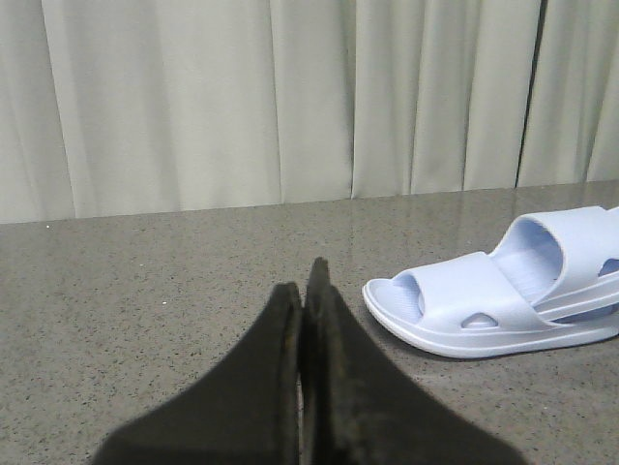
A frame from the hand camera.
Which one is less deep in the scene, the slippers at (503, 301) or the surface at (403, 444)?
Of the surface at (403, 444) and the slippers at (503, 301), the one nearer the lens is the surface at (403, 444).
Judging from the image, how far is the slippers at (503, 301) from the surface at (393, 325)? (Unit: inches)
The real-world distance between the slippers at (503, 301) and the surface at (393, 325) is approximately 3.6 in.
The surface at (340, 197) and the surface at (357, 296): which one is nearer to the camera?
Between the surface at (340, 197) and the surface at (357, 296), the one closer to the camera is the surface at (357, 296).
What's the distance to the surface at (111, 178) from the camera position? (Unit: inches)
Along the camera's viewing axis, the surface at (111, 178) is 28.2 in out.
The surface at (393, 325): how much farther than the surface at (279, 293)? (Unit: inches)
Seen from the camera, the surface at (393, 325) lies further off than the surface at (279, 293) by about 11.5 in.
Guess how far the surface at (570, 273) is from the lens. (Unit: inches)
The surface at (570, 273) is at a depth of 15.3 in.
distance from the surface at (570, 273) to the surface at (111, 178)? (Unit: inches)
Measured in 3D, the distance from the surface at (570, 273) to the surface at (111, 178) is 24.2 in.
